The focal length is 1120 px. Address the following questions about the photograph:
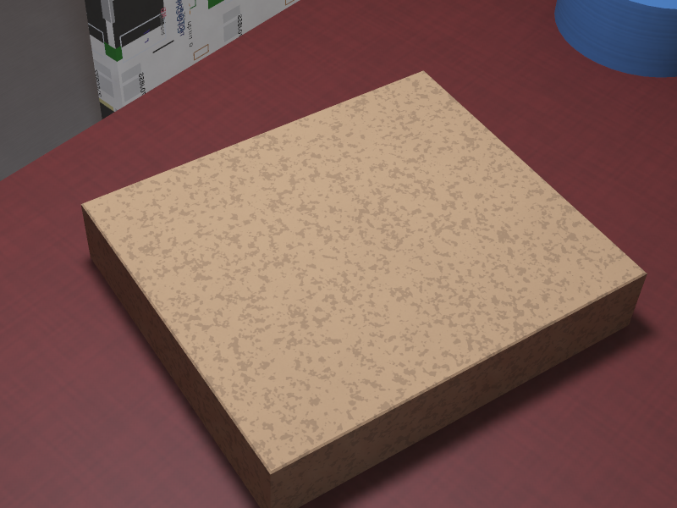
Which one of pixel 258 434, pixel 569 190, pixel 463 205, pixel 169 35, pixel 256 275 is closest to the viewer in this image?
pixel 258 434

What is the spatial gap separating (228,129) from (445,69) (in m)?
0.138

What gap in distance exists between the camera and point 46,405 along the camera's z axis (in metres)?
0.489

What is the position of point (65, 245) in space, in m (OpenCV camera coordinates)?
(-0.135, -0.004, 0.554)

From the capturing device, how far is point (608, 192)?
59.6 centimetres

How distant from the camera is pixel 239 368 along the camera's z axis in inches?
18.09

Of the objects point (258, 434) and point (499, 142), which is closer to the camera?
point (258, 434)

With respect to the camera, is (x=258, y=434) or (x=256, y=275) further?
(x=256, y=275)

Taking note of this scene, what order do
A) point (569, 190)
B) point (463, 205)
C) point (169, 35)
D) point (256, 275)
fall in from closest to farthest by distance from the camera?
point (256, 275), point (463, 205), point (569, 190), point (169, 35)

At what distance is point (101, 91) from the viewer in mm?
1572

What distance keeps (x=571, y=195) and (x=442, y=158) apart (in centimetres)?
8.5

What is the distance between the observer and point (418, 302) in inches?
19.20

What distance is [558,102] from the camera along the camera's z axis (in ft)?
2.117

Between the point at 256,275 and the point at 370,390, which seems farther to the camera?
the point at 256,275

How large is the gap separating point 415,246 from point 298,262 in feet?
0.178

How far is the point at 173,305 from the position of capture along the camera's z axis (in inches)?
18.94

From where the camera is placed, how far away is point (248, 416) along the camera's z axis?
0.443m

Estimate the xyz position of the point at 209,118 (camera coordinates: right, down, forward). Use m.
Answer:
(-0.072, -0.075, 0.623)

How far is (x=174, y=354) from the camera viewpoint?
0.480m

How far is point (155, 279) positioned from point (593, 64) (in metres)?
0.320

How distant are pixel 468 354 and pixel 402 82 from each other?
181 mm

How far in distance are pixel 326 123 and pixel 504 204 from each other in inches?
3.98

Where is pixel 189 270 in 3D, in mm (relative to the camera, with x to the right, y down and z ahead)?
(-65, 7, 495)
